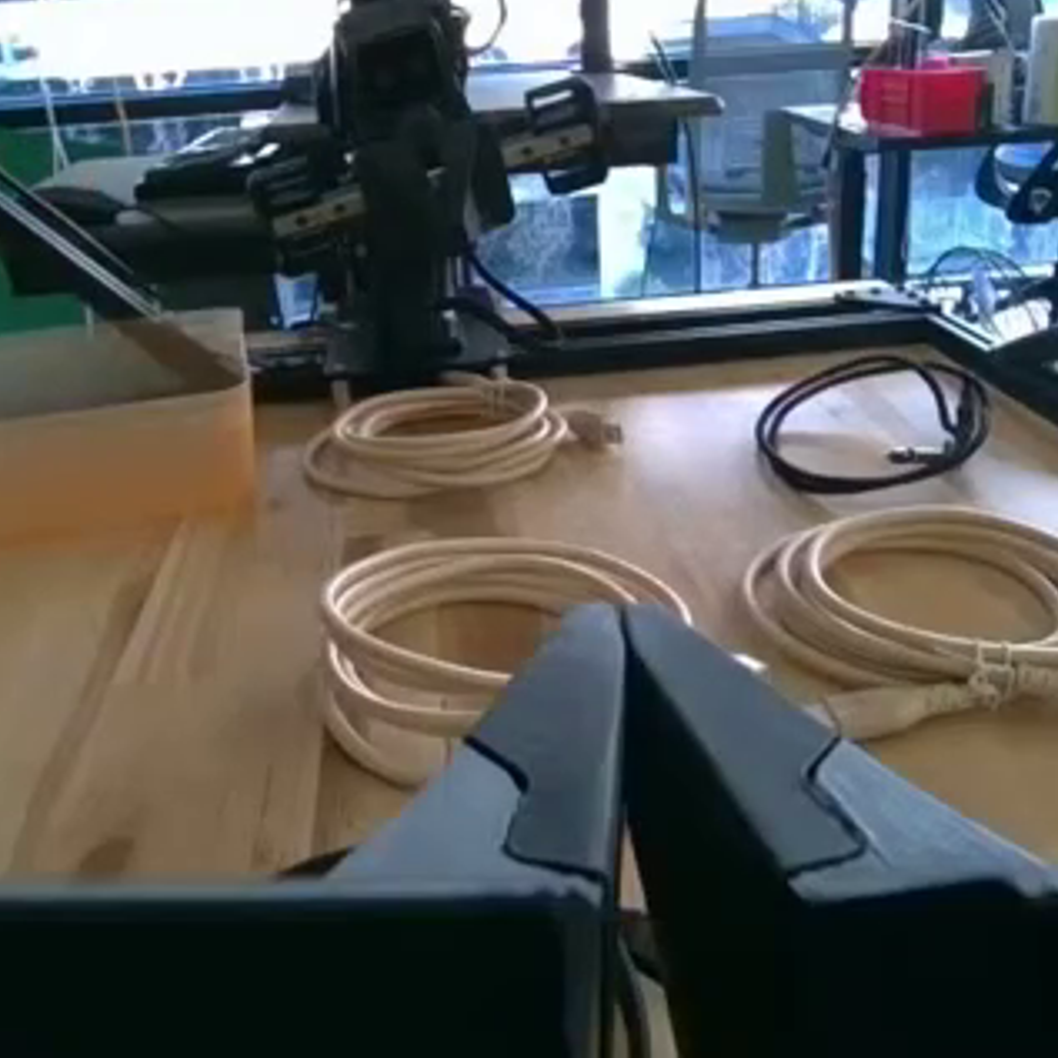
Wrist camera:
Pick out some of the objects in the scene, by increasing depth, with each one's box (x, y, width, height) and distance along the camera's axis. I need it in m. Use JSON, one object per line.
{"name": "coiled beige cable", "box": [320, 537, 371, 251], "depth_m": 0.428}
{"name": "coiled beige cable", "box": [304, 374, 317, 123], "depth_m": 0.599}
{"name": "coiled black cable", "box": [754, 354, 237, 140], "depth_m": 0.637}
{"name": "red box", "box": [858, 67, 130, 70], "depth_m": 2.303}

